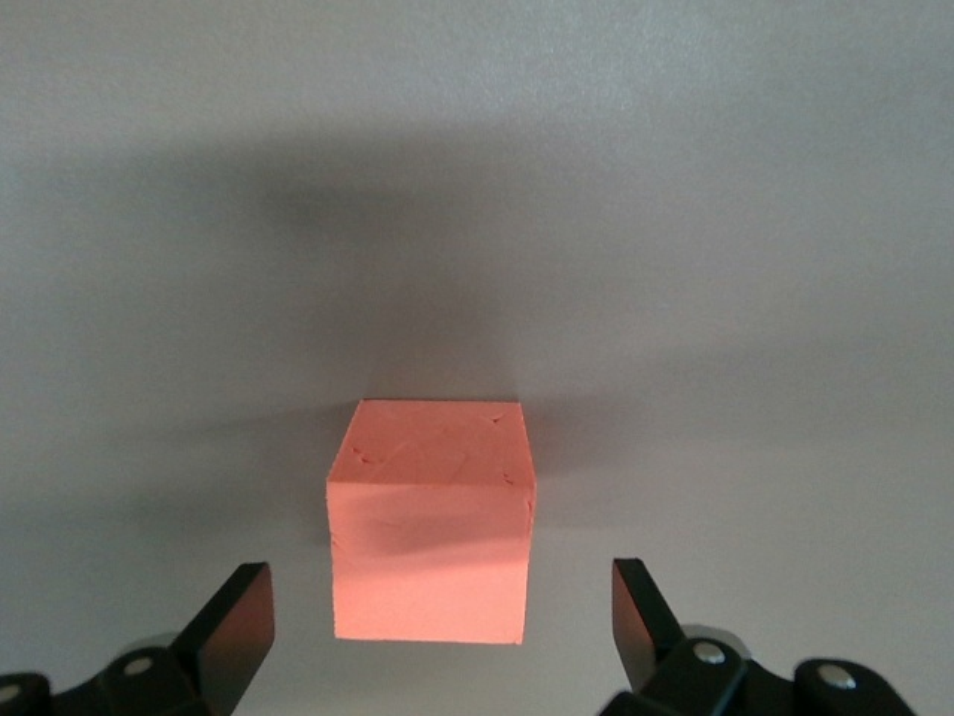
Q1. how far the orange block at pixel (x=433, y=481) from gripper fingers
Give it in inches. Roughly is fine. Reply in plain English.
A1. The orange block at pixel (x=433, y=481) lies roughly 1 in from the fingertips.

